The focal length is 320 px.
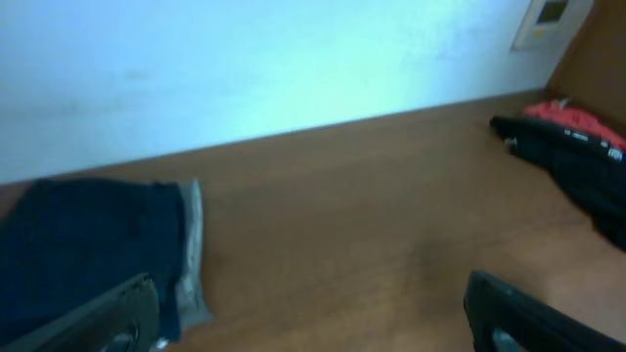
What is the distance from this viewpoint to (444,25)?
696mm

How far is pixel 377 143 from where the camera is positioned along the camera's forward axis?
0.709 metres

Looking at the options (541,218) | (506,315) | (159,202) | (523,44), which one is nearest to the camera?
(506,315)

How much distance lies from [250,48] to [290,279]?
1.348 feet

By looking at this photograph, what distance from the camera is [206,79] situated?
0.590 metres

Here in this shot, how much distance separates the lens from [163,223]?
447 millimetres

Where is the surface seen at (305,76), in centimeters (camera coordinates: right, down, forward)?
(-1.8, -20.7, 65.7)

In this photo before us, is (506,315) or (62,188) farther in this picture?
(62,188)

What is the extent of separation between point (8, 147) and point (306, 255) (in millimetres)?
548

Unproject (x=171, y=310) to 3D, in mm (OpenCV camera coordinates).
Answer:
(-159, 149, 352)

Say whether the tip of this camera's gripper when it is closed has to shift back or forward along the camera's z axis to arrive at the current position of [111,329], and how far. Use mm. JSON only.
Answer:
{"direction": "back", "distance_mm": 21}

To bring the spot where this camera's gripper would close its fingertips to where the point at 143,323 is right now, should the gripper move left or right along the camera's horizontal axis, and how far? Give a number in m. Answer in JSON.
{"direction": "left", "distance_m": 0.046}

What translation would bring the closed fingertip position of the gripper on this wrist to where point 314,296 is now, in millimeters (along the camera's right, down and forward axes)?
(1, 131, 340)

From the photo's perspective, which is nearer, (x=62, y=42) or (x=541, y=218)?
(x=62, y=42)

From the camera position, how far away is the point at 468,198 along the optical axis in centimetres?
58.8

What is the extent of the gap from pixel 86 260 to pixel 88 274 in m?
0.027

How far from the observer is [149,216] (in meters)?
0.449

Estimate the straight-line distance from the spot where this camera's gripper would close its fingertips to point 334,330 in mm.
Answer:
349

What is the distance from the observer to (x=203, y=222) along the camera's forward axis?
0.527 metres

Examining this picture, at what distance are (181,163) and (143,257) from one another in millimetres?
281

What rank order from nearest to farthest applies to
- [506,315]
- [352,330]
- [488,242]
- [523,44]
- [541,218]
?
[506,315] < [352,330] < [488,242] < [541,218] < [523,44]

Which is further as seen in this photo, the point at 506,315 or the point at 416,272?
the point at 416,272

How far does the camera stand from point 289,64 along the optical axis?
2.056 feet

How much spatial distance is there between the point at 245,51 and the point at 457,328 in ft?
1.825

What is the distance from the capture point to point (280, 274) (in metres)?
0.460

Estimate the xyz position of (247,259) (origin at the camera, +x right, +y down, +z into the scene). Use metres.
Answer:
(-0.100, 0.125, 0.476)

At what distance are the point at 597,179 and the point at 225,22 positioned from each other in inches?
29.14
